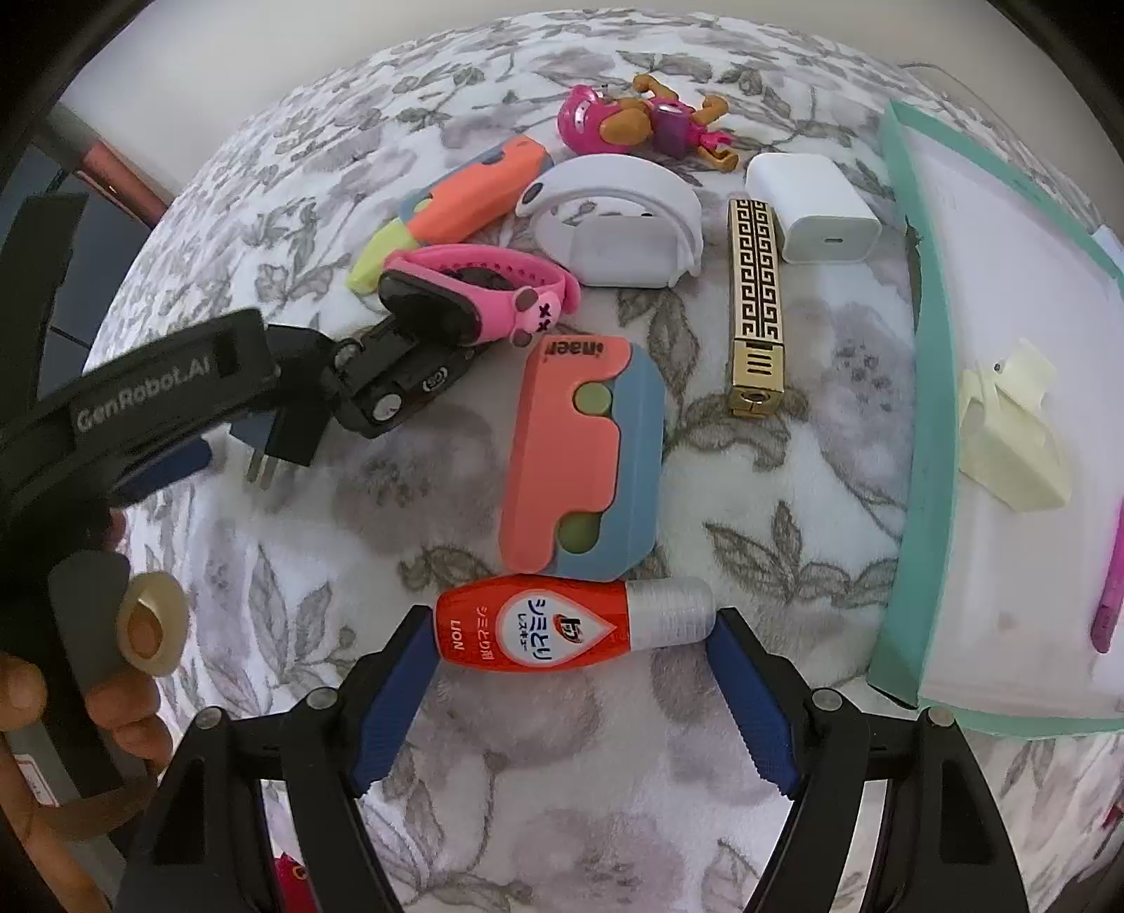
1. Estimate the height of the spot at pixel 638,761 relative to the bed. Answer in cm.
Its height is 0.0 centimeters.
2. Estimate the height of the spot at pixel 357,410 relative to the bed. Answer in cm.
Its height is 2.7 centimeters.
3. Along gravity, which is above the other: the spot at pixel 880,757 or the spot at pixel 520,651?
It's the spot at pixel 880,757.
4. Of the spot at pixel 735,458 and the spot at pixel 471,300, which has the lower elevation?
It's the spot at pixel 735,458.
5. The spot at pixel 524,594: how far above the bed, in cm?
Its height is 2.3 centimeters.
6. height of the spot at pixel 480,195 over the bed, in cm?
It's 1.8 centimeters up.
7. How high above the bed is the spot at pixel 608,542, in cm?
Its height is 1.7 centimeters.
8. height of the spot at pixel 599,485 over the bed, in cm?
Its height is 1.8 centimeters.
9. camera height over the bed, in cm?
It's 13.0 centimeters up.
